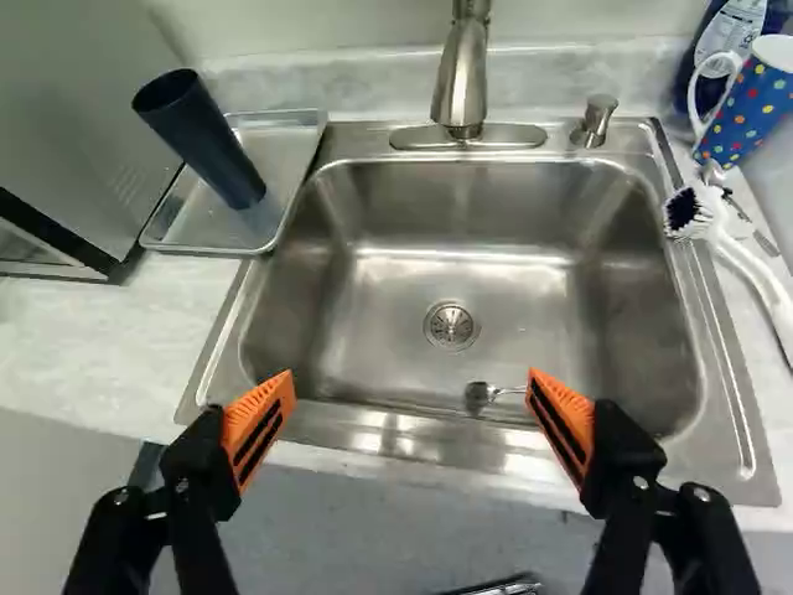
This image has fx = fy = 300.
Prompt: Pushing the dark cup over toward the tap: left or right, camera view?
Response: right

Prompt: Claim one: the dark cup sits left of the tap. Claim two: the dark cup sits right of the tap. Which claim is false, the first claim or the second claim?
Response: the second claim

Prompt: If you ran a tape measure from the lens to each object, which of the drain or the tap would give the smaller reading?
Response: the tap

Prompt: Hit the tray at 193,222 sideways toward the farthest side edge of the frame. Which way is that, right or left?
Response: right

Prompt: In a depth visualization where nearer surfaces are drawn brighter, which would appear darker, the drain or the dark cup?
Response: the drain

